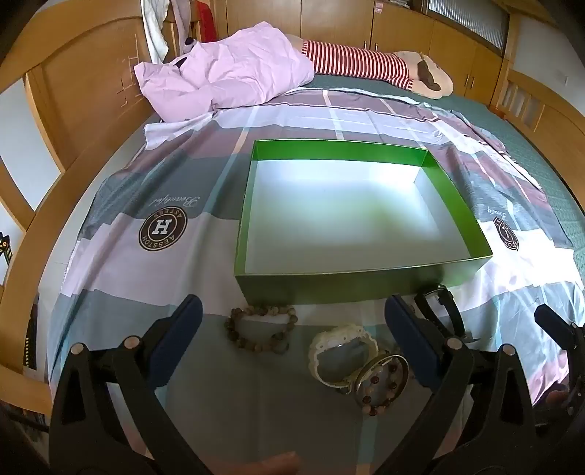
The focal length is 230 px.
### Locate a black watch and estimate the distance from the camera (inches).
(441, 311), 8.5 in

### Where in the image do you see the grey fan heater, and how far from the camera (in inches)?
I can't answer that: there isn't a grey fan heater in the photo.

### Compare the crumpled pink quilt with point (246, 373): which one is closer to the camera?
From the camera's viewpoint, the closer of the crumpled pink quilt and point (246, 373) is point (246, 373).

